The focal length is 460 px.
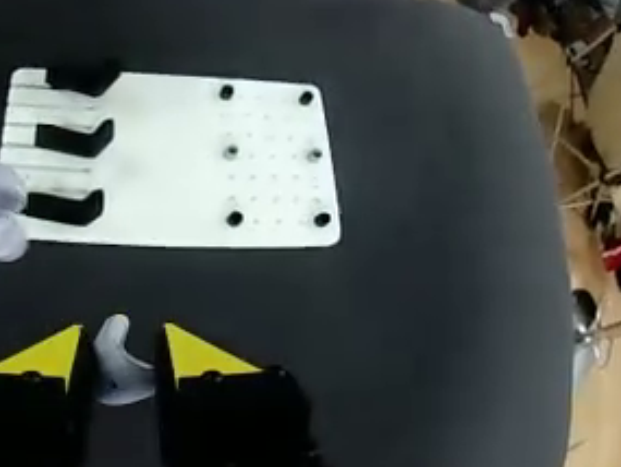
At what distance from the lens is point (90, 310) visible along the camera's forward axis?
32.4 centimetres

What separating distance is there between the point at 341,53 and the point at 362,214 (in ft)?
0.588

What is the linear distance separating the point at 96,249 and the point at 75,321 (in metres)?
0.061

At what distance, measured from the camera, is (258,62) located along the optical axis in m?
0.437

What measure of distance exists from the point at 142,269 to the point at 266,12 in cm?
30.3

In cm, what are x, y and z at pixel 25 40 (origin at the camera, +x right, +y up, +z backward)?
(-26.3, 18.5, -34.9)

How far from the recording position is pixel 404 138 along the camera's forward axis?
48.2cm

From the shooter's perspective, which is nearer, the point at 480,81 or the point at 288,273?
the point at 288,273

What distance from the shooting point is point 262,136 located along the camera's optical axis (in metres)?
0.410

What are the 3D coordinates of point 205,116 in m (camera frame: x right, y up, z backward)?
(-0.091, 0.104, -0.393)

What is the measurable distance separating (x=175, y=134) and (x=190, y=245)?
3.88 inches

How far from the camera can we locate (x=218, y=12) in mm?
437

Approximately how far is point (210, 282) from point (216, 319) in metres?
0.031

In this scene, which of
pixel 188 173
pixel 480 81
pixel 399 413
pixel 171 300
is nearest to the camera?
pixel 171 300

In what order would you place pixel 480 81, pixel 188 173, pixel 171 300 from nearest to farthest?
pixel 171 300 → pixel 188 173 → pixel 480 81

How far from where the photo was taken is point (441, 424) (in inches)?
16.79

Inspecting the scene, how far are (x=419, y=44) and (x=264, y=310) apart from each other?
14.74 inches

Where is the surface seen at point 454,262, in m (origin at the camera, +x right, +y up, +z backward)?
(0.154, -0.034, -0.471)

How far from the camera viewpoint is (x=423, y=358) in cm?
43.2

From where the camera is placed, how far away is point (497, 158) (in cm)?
53.9

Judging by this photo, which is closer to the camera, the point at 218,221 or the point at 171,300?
the point at 171,300

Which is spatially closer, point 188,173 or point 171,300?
point 171,300

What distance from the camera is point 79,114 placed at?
0.347 meters
